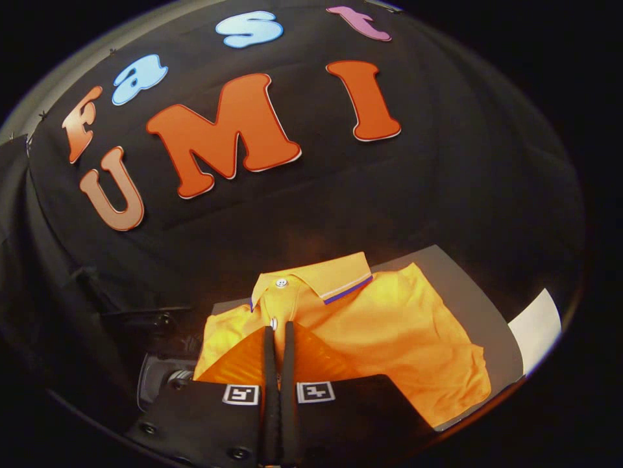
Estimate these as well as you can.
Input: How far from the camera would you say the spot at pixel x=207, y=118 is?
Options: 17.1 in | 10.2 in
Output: 17.1 in
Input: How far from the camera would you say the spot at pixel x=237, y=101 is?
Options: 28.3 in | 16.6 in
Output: 16.6 in
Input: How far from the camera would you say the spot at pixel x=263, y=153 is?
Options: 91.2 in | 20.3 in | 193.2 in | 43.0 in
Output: 20.3 in
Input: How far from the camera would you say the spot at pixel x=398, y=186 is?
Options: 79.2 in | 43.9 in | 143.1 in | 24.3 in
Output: 24.3 in
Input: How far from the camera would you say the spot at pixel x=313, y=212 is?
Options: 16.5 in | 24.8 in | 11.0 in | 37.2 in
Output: 24.8 in
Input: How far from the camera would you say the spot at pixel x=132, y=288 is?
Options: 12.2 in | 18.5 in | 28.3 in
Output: 28.3 in
